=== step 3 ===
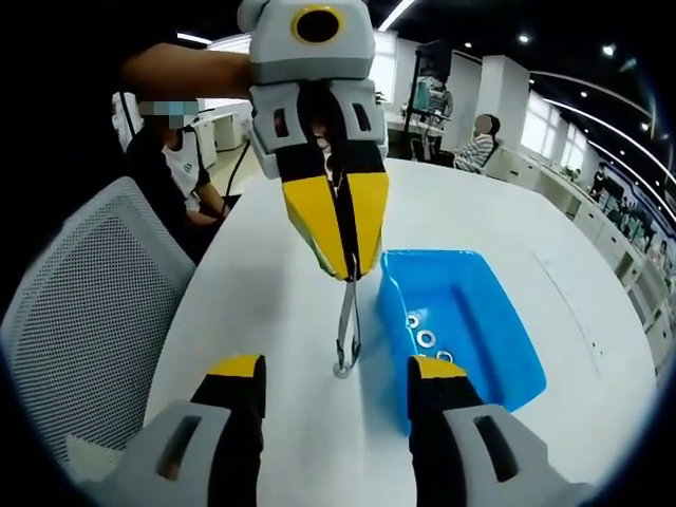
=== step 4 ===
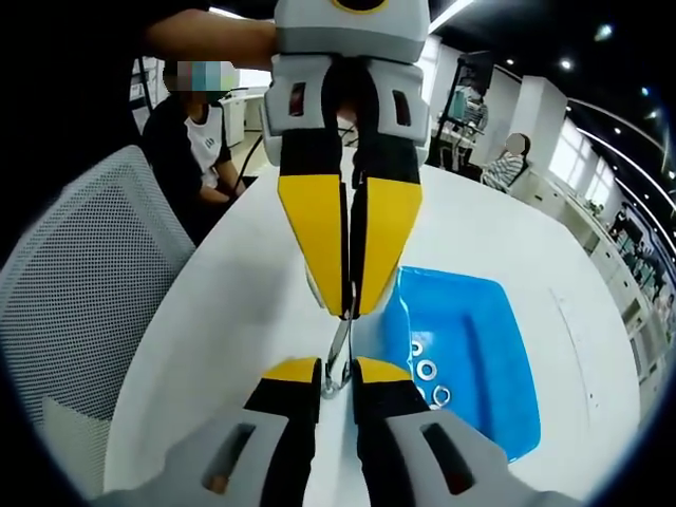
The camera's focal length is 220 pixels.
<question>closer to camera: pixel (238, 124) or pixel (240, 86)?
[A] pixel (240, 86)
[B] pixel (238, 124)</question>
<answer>[B]</answer>
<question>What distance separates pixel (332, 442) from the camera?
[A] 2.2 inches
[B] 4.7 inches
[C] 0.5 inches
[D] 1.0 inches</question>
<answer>[B]</answer>
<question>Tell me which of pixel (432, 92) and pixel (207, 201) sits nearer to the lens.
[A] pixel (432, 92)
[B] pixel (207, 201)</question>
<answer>[B]</answer>
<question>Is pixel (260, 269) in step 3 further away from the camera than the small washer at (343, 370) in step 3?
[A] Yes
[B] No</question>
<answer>[A]</answer>
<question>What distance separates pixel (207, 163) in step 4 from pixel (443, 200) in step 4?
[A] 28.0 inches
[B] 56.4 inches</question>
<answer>[A]</answer>
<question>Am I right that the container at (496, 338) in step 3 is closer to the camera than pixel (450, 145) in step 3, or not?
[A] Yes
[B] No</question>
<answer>[A]</answer>
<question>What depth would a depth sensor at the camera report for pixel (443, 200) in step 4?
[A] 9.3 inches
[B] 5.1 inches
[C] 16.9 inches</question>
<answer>[C]</answer>
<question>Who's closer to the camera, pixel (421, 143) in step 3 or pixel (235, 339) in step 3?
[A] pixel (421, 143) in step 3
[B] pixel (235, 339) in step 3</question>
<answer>[B]</answer>
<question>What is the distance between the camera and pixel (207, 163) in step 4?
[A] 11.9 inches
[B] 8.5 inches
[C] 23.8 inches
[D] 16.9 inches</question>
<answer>[C]</answer>
